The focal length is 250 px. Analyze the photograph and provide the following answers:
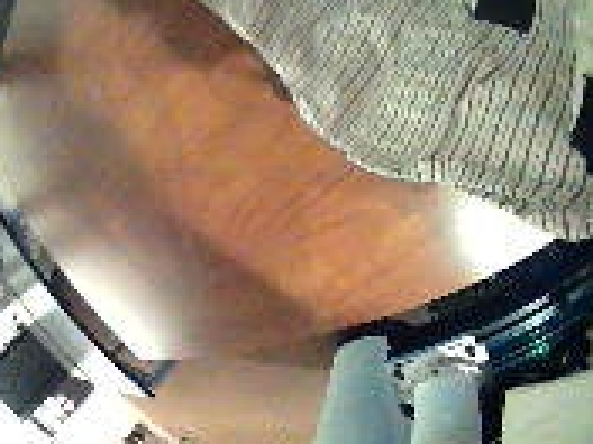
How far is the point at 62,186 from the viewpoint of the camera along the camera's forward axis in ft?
0.852

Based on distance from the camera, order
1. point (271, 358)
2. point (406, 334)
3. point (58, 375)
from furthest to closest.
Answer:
1. point (58, 375)
2. point (271, 358)
3. point (406, 334)

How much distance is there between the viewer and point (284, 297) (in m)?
0.247

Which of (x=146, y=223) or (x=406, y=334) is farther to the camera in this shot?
(x=406, y=334)

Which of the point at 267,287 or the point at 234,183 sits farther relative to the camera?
the point at 267,287

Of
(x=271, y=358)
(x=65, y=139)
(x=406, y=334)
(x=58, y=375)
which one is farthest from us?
(x=58, y=375)

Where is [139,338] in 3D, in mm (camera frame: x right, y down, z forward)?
(-288, 225, 390)

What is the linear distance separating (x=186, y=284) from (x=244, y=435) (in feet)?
11.595

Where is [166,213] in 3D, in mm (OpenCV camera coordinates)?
(-131, -9, 234)

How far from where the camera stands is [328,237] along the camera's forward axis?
20.6 centimetres

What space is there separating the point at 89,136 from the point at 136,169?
0.263ft

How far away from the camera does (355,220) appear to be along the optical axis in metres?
0.194

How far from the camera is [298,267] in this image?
0.226 meters

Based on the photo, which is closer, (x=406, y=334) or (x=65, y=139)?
(x=65, y=139)

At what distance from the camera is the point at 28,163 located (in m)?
0.260

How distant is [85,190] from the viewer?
0.818ft

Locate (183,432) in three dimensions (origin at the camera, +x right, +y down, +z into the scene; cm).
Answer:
(-185.2, 388.8, 339.9)

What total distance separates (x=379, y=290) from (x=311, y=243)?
74 millimetres

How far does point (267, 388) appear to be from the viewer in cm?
176.2

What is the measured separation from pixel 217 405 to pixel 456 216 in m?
2.987

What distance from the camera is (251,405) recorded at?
2007 millimetres

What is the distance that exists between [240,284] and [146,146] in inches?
6.61

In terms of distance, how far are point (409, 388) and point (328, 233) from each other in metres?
0.307
